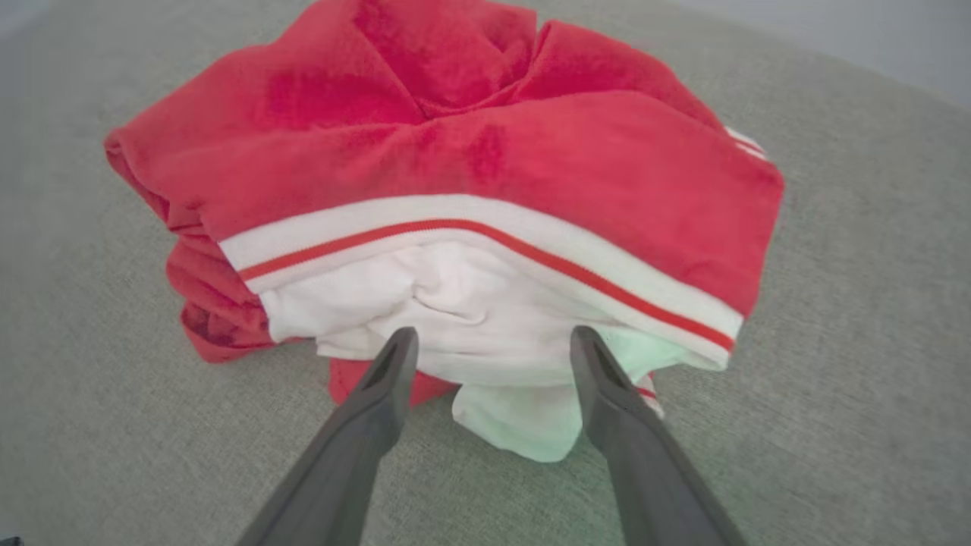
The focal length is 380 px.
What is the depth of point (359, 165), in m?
0.109
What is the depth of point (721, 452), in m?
0.131
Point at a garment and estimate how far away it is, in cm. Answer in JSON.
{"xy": [463, 177], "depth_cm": 10.7}
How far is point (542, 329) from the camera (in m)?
0.112
